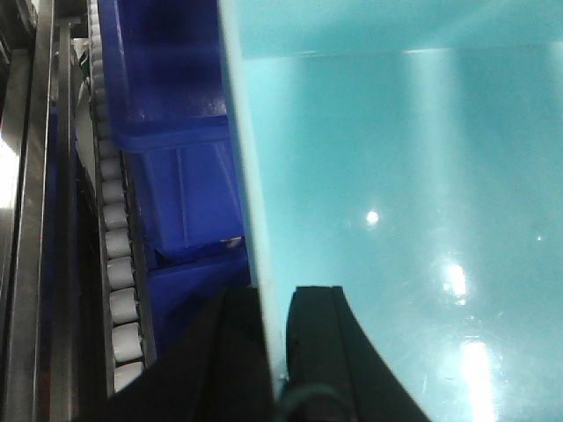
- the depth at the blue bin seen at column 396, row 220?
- 212mm
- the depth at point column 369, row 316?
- 199mm
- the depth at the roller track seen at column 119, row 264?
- 437mm
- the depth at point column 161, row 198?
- 381mm
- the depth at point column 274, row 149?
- 214mm
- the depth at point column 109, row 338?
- 393mm
